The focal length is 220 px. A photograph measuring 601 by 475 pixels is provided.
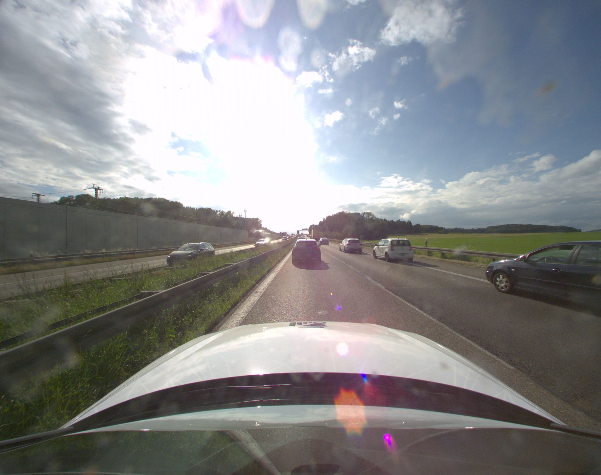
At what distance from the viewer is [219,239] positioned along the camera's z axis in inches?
2662

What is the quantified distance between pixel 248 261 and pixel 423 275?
276 inches

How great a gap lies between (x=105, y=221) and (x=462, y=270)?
37.3m

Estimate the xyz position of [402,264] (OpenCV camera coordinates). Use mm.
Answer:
(5597, 1569, 12870)

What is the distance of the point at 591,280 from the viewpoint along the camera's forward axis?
4.27 m

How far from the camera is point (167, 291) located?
3.63m

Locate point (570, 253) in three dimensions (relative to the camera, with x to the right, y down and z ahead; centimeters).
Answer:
(568, 36, 480)

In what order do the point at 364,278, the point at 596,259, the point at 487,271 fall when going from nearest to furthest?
1. the point at 596,259
2. the point at 487,271
3. the point at 364,278

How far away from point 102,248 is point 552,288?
1507 inches

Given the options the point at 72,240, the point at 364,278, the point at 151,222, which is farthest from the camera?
the point at 151,222

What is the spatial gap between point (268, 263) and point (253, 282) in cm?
424

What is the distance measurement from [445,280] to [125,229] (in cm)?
3843

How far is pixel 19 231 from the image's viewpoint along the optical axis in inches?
780

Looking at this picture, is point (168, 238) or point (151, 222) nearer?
point (151, 222)

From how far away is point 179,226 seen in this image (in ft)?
150

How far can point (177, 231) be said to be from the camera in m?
45.0

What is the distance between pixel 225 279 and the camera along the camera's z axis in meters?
6.54

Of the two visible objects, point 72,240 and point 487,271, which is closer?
point 487,271

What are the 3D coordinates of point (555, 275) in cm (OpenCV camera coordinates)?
(543, 85, 487)

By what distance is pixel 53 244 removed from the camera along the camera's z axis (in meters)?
22.5

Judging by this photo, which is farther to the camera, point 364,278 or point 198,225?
point 198,225

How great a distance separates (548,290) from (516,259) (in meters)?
1.01

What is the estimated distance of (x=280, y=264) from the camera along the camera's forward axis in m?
13.0
